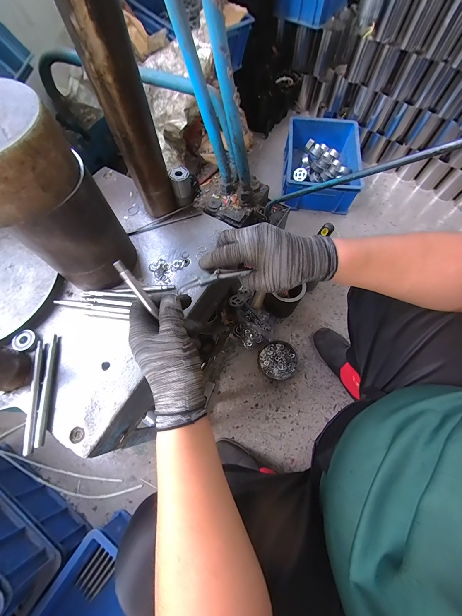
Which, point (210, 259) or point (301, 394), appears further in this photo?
point (301, 394)

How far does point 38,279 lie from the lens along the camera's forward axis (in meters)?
0.44

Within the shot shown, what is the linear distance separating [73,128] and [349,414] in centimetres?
94.9

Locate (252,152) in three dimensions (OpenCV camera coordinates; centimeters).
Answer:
(10.3, -75.3, 120.4)

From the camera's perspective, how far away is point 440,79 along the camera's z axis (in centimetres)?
90.3

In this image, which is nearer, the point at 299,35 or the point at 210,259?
the point at 210,259

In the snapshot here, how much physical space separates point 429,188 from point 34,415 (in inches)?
59.80

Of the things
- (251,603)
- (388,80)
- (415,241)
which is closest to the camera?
(251,603)

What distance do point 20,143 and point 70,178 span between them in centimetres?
6.6

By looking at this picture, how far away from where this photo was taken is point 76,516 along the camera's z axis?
0.68 metres

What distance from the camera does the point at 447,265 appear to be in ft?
1.03

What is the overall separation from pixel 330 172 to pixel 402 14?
50.0 cm

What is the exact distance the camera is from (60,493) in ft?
2.27

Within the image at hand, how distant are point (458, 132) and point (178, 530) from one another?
1.41 m

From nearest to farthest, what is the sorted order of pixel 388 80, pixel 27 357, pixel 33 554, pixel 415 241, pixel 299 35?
pixel 415 241 < pixel 27 357 < pixel 33 554 < pixel 388 80 < pixel 299 35

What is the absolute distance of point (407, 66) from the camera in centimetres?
92.8

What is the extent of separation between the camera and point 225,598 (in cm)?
21.8

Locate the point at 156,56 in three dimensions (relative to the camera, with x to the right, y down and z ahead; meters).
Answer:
(-0.179, -0.601, 0.596)

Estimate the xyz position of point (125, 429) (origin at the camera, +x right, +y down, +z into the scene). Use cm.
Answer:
(-18.1, 20.8, 42.8)

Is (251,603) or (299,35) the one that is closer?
(251,603)

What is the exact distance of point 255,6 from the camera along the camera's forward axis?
91.8cm

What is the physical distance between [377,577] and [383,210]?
1.20m

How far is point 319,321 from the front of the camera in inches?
34.89
